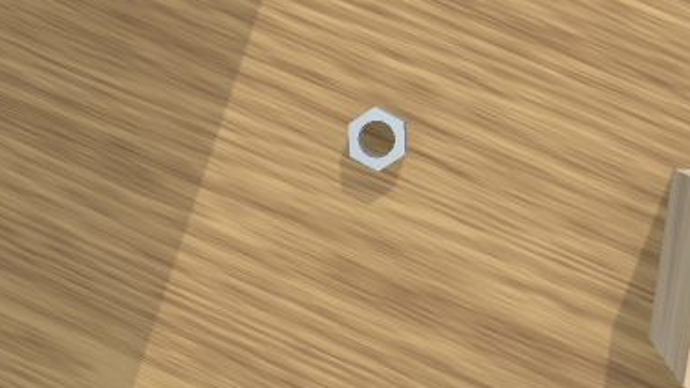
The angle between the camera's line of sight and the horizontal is 76 deg.
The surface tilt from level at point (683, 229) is 90 deg.
